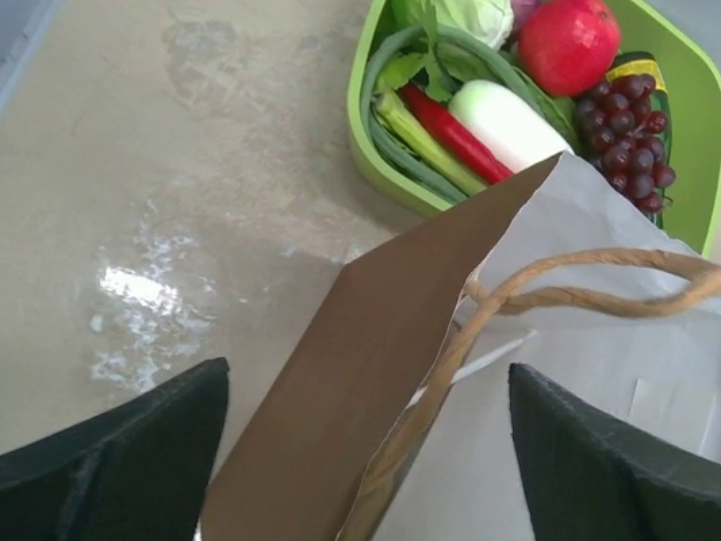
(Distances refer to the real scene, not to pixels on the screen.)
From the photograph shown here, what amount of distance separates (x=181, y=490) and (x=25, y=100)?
375 millimetres

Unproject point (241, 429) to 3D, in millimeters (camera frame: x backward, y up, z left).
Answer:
(-391, -117, 87)

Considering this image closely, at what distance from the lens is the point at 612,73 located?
48.0 cm

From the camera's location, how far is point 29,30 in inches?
15.51

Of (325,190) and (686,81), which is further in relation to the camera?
(686,81)

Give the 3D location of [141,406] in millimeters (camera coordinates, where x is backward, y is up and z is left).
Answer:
(-107, -27, 44)

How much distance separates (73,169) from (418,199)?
0.809 feet

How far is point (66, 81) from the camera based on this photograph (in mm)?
395

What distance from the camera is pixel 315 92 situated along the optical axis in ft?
1.478

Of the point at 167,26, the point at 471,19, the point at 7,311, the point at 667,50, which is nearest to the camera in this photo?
the point at 7,311

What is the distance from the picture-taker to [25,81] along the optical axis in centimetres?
38.7

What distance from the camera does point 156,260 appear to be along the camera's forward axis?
0.394m

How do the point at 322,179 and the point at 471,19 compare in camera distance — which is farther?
the point at 322,179

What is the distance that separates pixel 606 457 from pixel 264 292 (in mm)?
354

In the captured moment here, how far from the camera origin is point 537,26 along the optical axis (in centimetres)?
42.0

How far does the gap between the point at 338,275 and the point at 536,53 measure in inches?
9.55

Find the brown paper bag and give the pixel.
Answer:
(346, 319)

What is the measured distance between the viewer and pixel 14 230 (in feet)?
1.217
